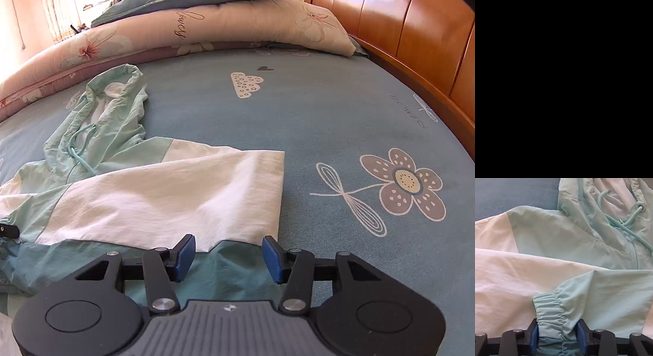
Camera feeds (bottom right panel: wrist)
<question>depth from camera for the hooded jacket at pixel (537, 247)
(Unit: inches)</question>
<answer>about 8.4 in</answer>
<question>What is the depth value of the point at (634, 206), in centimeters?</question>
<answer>about 25.8 cm</answer>
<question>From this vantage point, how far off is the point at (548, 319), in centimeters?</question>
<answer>about 13.4 cm</answer>
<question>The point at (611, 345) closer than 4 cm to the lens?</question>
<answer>no</answer>
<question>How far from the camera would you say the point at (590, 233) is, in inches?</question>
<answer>about 9.0 in</answer>
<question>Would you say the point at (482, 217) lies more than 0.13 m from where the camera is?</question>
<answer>yes</answer>
